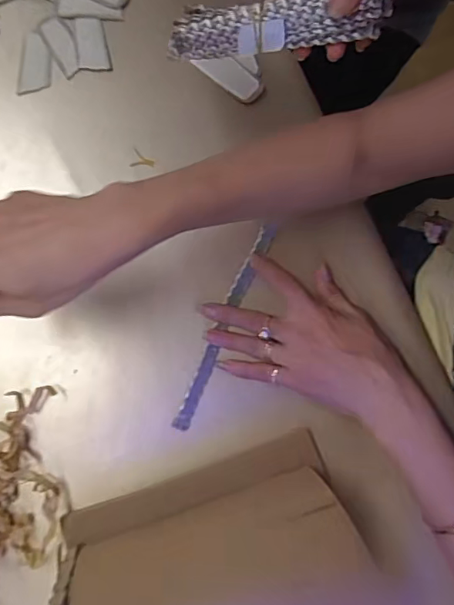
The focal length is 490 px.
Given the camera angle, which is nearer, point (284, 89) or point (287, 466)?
point (287, 466)

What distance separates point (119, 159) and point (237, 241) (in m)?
0.137

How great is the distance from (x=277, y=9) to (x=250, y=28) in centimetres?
2.2

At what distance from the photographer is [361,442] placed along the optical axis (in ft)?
1.424

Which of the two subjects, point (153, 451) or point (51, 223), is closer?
point (51, 223)

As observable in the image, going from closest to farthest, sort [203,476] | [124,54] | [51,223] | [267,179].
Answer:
[51,223]
[267,179]
[203,476]
[124,54]

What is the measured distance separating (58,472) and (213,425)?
132 millimetres

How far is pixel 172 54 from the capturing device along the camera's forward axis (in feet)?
1.184

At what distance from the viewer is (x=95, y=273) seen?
0.286 meters

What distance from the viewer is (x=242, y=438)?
0.423 metres

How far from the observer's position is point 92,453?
0.415m

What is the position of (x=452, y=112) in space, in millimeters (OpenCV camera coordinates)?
(135, -116, 304)

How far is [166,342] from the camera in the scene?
43.2 centimetres

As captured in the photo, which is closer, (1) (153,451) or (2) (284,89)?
(1) (153,451)

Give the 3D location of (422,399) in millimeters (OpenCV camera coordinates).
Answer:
(138, 66, 395)

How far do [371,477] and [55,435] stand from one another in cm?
25.4

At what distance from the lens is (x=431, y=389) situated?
17.52 inches

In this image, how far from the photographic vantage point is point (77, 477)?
41.3cm

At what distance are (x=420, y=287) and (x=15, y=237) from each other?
377 millimetres

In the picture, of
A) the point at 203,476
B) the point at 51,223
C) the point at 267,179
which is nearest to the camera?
the point at 51,223

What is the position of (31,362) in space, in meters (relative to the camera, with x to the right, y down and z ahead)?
(-0.170, 0.051, 0.423)

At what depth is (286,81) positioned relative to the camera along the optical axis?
0.469 meters

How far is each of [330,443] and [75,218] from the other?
10.85 inches
